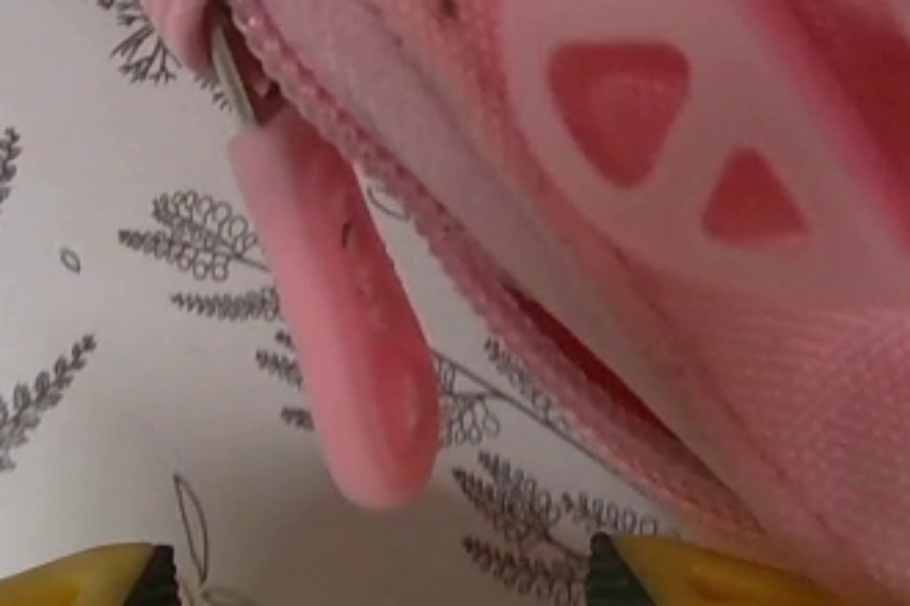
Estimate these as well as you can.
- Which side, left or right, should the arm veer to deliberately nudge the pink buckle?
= right
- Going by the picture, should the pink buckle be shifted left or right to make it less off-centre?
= left
